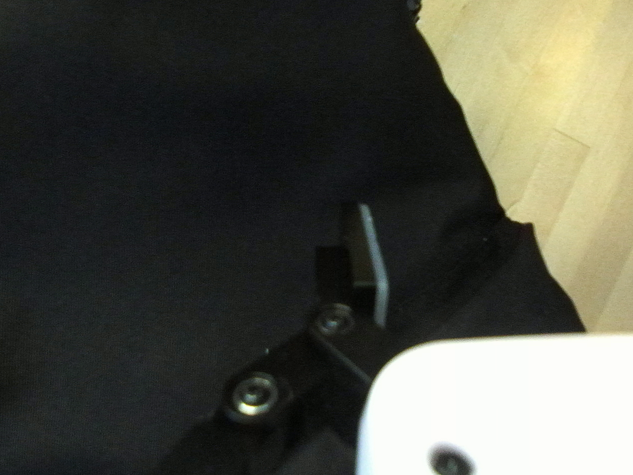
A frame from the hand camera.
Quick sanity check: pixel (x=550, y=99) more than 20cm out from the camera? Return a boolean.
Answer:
True
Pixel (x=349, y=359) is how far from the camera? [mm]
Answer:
104mm.
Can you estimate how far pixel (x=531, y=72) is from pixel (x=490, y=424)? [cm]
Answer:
30.7cm.
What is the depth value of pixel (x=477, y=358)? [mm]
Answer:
90mm.
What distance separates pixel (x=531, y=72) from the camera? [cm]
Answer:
33.2cm.
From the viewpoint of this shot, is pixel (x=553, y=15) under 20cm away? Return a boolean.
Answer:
False
